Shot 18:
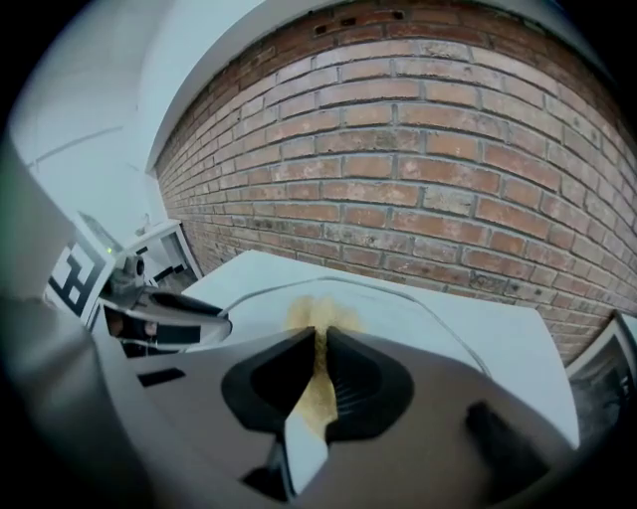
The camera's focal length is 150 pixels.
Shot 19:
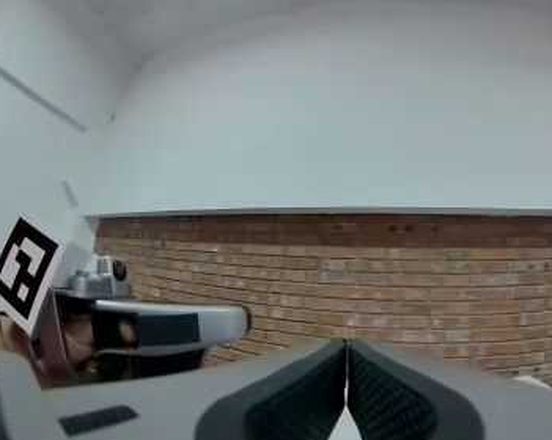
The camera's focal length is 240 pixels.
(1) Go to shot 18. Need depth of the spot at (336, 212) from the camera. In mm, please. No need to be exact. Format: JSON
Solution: {"result_mm": 394}
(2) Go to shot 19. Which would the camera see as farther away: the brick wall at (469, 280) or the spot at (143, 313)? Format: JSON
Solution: {"result": "brick wall at (469, 280)"}
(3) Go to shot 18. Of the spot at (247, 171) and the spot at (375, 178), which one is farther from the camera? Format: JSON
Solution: {"result": "spot at (247, 171)"}
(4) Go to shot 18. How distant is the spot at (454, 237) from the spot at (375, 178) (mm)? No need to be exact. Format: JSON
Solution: {"result_mm": 232}
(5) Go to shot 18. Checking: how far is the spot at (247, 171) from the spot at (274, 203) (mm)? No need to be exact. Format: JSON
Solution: {"result_mm": 169}
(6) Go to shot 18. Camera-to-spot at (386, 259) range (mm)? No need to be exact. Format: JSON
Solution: {"result_mm": 385}
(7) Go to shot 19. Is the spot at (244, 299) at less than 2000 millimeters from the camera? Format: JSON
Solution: {"result": true}
